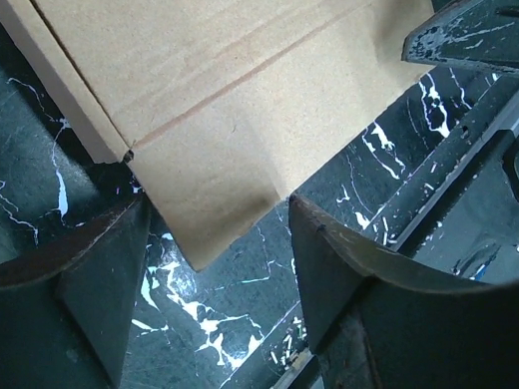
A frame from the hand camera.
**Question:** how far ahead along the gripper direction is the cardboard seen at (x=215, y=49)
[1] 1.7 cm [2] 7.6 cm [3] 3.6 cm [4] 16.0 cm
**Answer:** 3

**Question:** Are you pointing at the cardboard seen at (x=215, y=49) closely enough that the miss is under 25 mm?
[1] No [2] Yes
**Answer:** 1

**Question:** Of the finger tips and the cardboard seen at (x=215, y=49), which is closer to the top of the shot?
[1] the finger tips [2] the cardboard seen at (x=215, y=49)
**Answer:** 2

